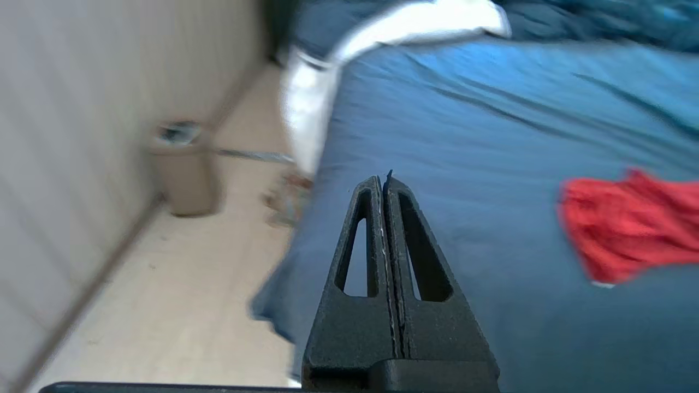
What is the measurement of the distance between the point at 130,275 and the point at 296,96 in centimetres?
67.4

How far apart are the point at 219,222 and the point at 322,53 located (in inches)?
24.22

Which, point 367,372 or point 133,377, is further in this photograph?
point 133,377

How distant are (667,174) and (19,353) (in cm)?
128.4

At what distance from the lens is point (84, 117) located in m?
0.87

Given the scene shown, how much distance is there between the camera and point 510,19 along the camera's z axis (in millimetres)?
948

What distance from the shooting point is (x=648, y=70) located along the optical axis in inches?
32.92

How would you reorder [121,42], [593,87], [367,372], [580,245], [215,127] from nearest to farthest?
[367,372] < [580,245] < [593,87] < [121,42] < [215,127]

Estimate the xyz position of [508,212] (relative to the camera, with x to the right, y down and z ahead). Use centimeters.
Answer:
(20.0, 1.2, 44.8)

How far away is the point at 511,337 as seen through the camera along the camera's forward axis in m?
0.42

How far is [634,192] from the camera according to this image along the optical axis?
0.43 meters

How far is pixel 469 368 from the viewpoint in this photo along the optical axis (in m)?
0.06

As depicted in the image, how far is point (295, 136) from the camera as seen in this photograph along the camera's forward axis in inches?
40.74

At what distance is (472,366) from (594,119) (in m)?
0.73

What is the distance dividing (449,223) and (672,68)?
85.4 cm

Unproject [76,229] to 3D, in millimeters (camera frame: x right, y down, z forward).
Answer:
(-682, 67, 881)

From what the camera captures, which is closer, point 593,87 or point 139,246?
point 593,87

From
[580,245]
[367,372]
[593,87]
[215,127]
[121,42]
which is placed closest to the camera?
[367,372]

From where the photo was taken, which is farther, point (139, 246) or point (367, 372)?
point (139, 246)

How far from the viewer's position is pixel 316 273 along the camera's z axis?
16.09 inches

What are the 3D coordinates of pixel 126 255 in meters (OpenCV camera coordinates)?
(-0.648, 0.155, 1.028)

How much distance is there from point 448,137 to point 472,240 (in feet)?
0.69

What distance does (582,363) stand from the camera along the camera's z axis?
1.357 ft
